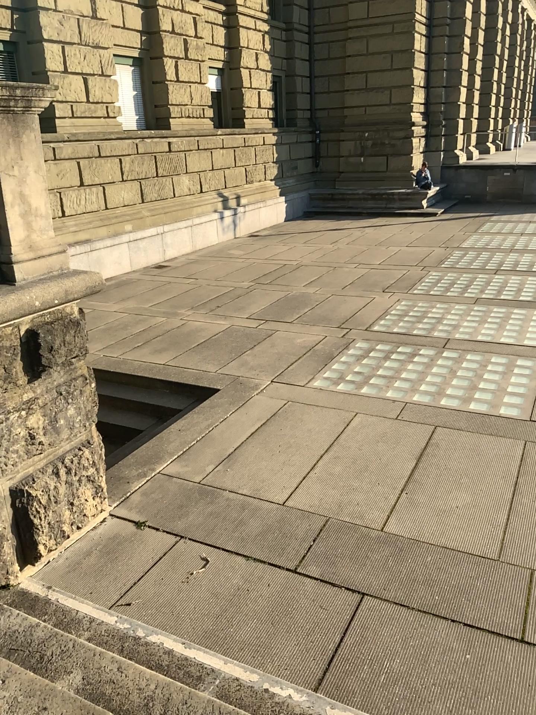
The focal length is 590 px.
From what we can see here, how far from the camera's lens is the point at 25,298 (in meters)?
3.32

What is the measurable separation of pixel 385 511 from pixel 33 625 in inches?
91.8

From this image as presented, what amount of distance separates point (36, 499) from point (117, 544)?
0.66m

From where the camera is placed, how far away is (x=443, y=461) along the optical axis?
4699 millimetres

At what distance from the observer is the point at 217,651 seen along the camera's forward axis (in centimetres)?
309

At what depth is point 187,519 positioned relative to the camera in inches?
166

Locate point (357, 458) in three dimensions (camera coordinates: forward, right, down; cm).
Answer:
(481, 73, 88)

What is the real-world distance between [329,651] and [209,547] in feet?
3.68

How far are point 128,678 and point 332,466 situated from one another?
244cm

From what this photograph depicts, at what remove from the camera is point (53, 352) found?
3.57 metres

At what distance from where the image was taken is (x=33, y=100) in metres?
3.31

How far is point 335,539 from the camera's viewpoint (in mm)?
3916

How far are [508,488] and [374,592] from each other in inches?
57.1

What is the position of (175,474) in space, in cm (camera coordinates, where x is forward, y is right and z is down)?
(481, -74, 101)

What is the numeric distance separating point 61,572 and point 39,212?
2.19 m

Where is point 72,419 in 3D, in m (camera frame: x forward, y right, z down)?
(3.81, -1.25, 0.45)

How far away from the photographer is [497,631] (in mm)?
3133

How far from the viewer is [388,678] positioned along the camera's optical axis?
2900 mm
